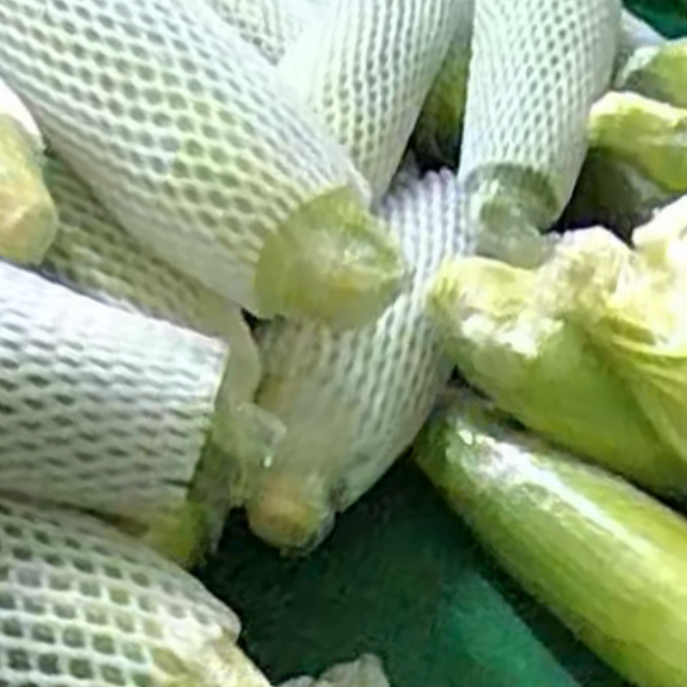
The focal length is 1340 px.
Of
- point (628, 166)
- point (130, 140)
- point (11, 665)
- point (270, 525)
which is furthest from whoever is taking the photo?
point (628, 166)

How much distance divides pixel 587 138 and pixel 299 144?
0.660 feet

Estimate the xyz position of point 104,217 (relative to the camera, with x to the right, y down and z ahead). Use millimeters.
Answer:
(-83, -44, 481)

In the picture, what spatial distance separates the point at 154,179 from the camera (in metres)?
0.458

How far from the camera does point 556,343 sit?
528mm

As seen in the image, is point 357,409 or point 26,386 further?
point 357,409

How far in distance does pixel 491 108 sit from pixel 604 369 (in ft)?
0.563

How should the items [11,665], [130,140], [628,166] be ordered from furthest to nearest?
1. [628,166]
2. [130,140]
3. [11,665]

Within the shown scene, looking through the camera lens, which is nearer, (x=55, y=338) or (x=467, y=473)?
(x=55, y=338)

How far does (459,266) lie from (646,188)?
0.375 ft

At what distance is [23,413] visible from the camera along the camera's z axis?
1.377 ft

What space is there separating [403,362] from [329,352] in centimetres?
3.5

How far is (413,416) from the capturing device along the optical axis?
1.828 feet

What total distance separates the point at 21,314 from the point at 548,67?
12.14 inches

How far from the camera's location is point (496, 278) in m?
0.555

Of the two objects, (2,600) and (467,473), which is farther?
(467,473)

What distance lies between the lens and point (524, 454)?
0.549m

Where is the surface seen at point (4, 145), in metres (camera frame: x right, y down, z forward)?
(-0.110, -0.065, 0.451)

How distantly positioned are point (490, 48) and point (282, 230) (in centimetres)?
26.0

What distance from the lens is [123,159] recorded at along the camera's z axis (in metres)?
0.462

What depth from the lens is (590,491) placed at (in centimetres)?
52.8

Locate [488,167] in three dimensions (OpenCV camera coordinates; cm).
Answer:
(6.6, -8.0, 60.9)

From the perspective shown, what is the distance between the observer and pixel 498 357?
1.778 ft
